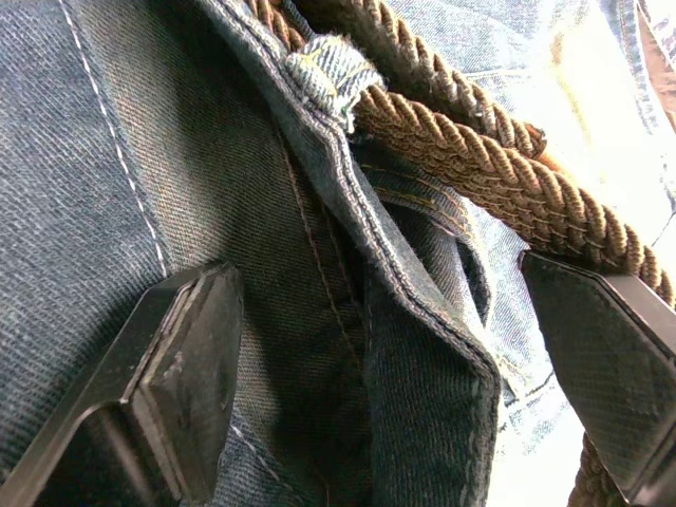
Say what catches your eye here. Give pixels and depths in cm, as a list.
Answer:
- belt [476, 158]: 8.4 cm

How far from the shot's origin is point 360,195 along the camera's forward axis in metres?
0.080

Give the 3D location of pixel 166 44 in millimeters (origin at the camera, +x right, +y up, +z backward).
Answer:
(-41, 48, -99)

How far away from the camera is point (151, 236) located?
9.1 centimetres

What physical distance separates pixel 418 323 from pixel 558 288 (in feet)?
0.106

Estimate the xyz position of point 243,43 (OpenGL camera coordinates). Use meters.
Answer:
(-0.018, 0.039, -0.080)

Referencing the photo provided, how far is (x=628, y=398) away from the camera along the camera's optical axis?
6.4 cm

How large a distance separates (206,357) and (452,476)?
0.154 feet

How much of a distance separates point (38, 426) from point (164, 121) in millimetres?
67

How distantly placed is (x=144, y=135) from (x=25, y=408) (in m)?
0.058

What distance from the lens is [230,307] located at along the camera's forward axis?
0.086 metres

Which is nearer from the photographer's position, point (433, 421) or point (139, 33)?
point (433, 421)

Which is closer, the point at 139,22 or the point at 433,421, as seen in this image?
the point at 433,421

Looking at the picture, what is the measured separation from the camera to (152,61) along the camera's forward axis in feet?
0.319

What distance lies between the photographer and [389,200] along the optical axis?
0.101 m

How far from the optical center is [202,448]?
0.067 metres

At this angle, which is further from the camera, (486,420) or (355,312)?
(355,312)

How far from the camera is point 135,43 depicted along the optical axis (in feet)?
0.311
